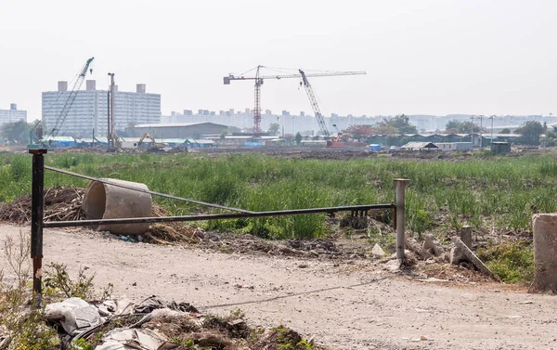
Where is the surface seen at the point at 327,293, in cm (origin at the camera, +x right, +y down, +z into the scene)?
(53, 130, 815)

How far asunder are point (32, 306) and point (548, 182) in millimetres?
27937

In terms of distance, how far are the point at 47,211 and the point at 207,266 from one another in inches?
218

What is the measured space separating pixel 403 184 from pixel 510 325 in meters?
3.41

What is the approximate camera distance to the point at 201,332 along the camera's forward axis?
5.95m

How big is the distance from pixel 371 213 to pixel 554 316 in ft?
38.9

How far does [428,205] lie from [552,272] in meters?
13.4

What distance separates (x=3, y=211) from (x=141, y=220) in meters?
7.27

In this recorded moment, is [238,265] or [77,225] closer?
[77,225]

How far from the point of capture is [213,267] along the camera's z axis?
9641 mm

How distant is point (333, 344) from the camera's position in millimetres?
6074

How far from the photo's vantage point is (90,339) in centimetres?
584

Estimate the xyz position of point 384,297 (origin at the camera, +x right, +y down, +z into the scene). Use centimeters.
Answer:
(114, 131, 799)

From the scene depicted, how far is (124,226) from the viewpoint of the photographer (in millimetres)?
12500

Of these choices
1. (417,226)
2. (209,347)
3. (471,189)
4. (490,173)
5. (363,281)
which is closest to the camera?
(209,347)

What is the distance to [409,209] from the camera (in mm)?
18141

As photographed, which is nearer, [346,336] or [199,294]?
[346,336]

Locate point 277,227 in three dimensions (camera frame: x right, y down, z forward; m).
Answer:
(-0.03, 1.09, 15.35)

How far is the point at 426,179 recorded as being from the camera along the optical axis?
31.2 metres

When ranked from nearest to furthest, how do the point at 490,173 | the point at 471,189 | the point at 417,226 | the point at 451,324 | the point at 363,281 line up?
the point at 451,324 → the point at 363,281 → the point at 417,226 → the point at 471,189 → the point at 490,173

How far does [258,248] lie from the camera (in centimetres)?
1269

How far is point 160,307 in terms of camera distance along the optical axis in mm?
6477

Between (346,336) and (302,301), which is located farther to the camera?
(302,301)
